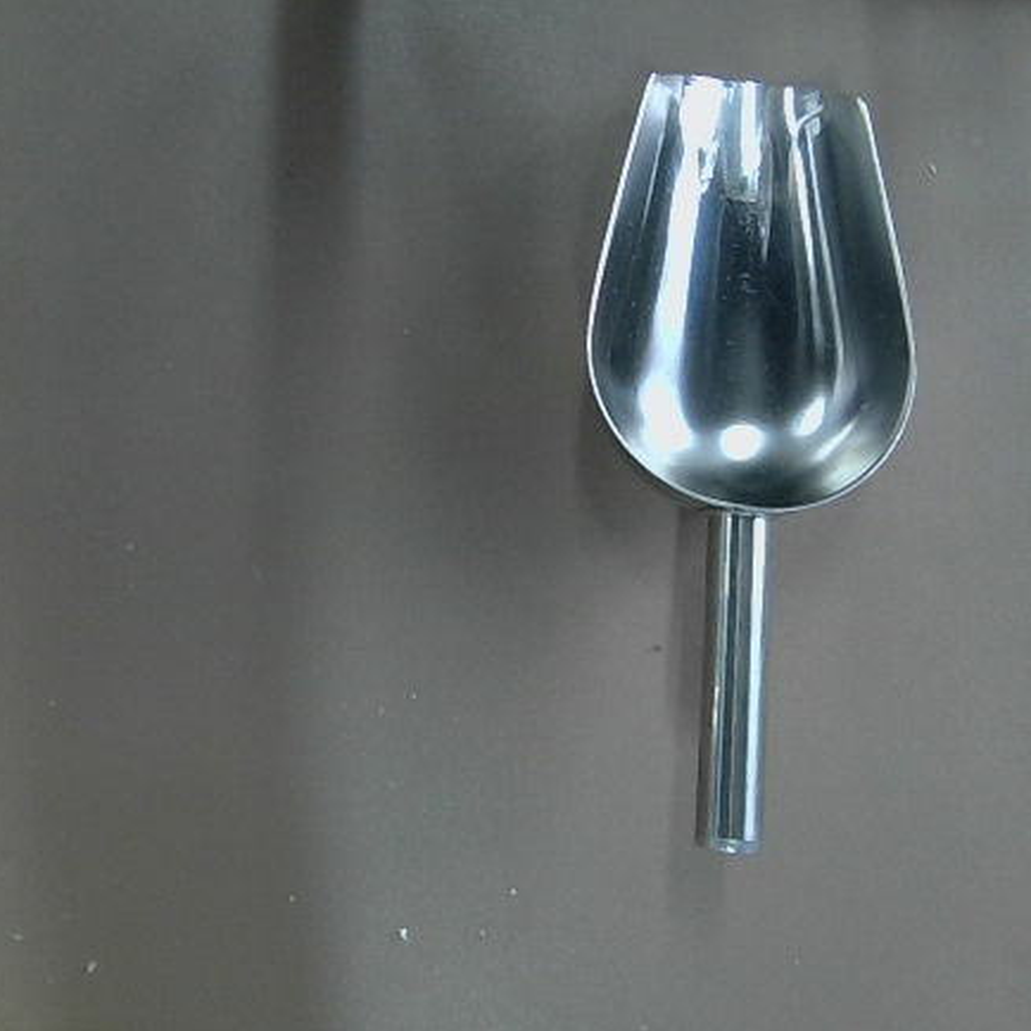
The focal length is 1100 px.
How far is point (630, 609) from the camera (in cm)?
35.4
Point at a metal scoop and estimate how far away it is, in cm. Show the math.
Pixel: (747, 336)
Endpoints: (751, 81), (751, 849)
Size in the image = 849 - 81 = 768 px
True size ~ 23.2 cm
Depth = focal length * true size / size in the image = 1100 * 23.2 / 768 = 33.2 cm
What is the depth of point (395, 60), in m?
0.353
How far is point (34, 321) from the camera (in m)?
0.344
